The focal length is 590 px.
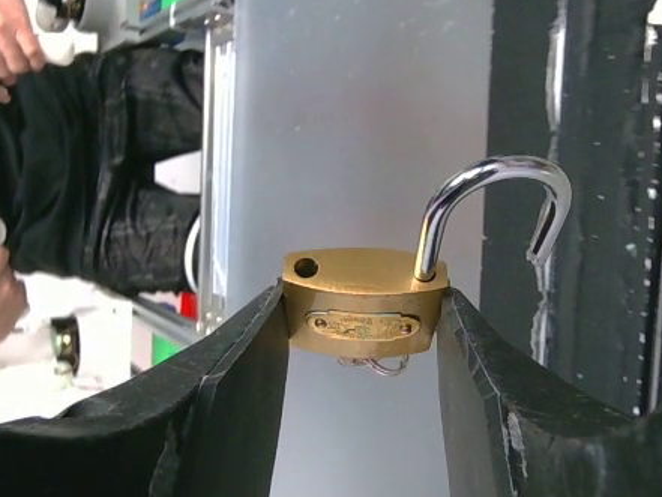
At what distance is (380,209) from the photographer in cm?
48.5

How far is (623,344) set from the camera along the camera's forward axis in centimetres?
32.1

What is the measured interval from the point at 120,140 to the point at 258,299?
84.1 cm

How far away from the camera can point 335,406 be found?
542 mm

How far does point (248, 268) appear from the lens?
66.9 cm

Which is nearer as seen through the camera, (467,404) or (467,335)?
(467,404)

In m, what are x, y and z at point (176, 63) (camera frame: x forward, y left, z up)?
(0.867, 0.222, 0.268)

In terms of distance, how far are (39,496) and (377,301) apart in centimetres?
8.9

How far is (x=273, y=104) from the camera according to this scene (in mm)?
620

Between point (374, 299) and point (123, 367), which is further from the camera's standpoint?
point (123, 367)

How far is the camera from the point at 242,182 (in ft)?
2.231

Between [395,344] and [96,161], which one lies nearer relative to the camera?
[395,344]

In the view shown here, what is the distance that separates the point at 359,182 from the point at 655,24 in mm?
263

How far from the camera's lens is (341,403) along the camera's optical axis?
533 millimetres

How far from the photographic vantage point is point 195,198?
917 mm

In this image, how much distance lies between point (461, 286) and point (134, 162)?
0.671m

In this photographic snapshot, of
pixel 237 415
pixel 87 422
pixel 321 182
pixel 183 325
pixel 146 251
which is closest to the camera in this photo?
pixel 87 422

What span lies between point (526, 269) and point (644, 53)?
14.4cm

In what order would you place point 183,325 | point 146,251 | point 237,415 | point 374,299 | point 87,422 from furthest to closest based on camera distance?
point 146,251 → point 183,325 → point 374,299 → point 237,415 → point 87,422

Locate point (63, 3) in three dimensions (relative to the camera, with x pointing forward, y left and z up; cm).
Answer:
(87.8, 38.7, 35.6)

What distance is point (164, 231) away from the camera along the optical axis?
2.866 feet

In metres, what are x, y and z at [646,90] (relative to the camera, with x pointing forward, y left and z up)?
(0.306, -0.173, 0.086)

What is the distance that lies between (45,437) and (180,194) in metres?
0.914
